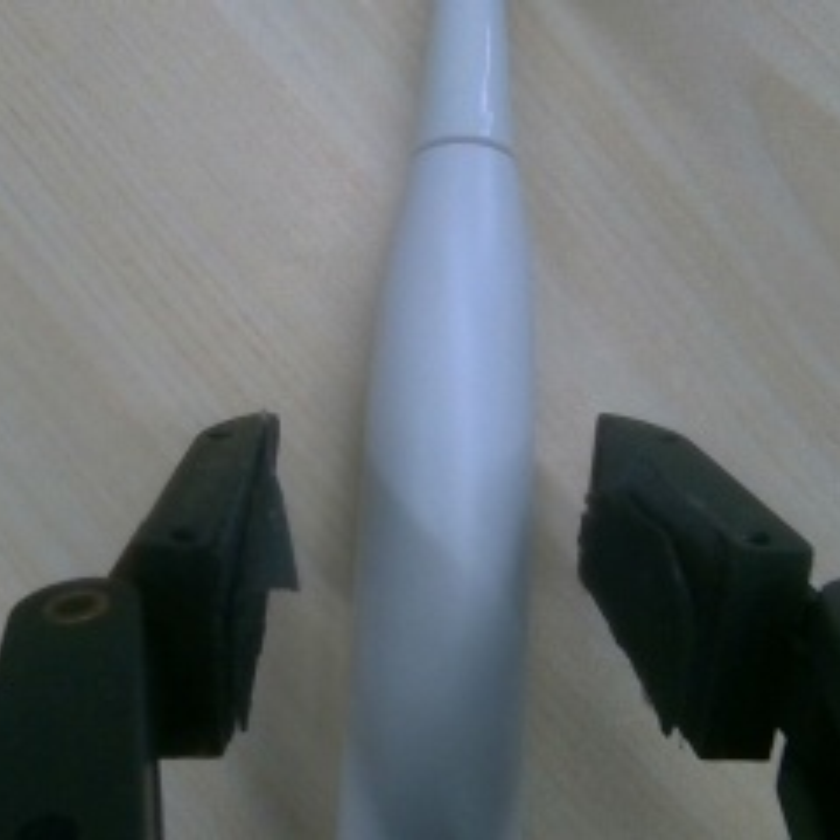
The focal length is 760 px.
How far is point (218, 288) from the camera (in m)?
0.13
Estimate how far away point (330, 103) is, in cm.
13.6
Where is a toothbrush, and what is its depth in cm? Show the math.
Position in the image: (449, 428)
Edge pixels: (370, 417), (530, 425)
Span in the image = √((530 − 370)² + (425 − 417)²) = 160 px
Physical span ≈ 2.1 cm
Distance from the camera = focal length × physical span ÷ span in the image = 760 × 2.1 ÷ 160 = 10.0 cm
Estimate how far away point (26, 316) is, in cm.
13.0
